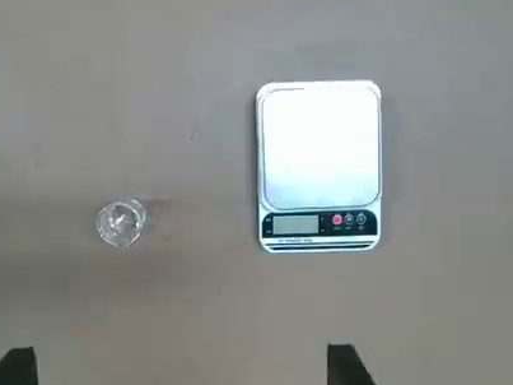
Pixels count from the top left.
(1) How long is the scale at [317, 167] in inches?
Solution: 8.0
(2) teleop here, will the scale at [317, 167] fit between the pads at 7 inches open? Yes or no?
Solution: Yes
(3) What's the grasp width for the cup at [120, 223] in inches?
Solution: 2.4
